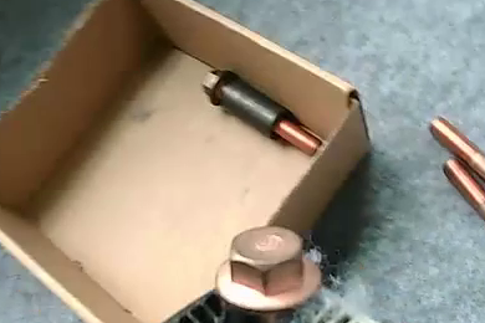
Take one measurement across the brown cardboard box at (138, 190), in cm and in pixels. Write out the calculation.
Physical size: about 14.8 cm
Edges: (55, 293), (263, 38)
Size in the image = sqrt((263 - 55)^2 + (293 - 38)^2) = 329 px
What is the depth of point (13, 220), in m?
0.302
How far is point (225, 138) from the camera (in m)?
0.311
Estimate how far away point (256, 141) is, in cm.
30.6
